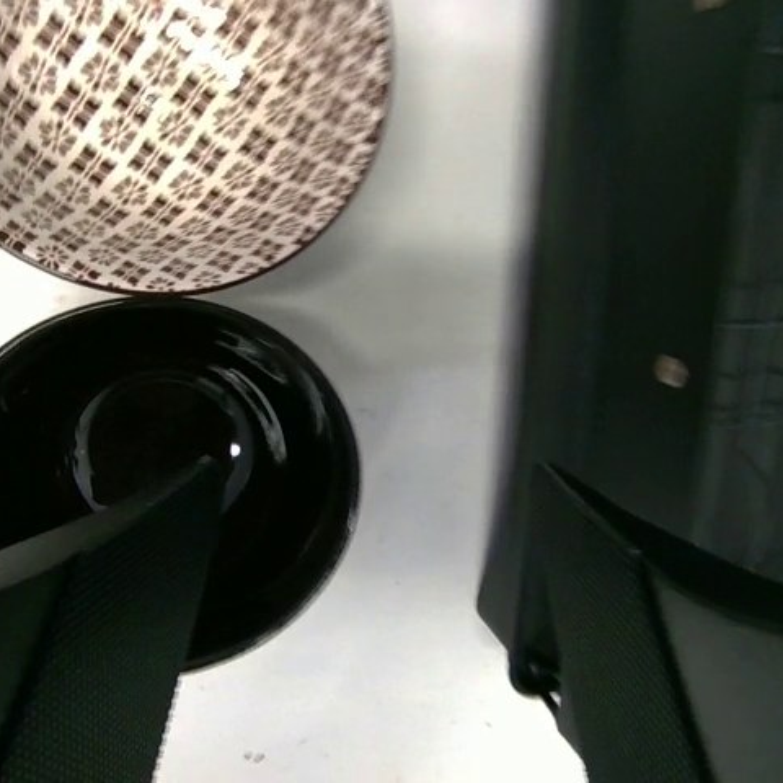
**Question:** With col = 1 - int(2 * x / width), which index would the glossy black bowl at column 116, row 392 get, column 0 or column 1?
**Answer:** Column 1.

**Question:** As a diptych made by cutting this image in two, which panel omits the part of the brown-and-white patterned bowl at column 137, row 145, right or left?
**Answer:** Right.

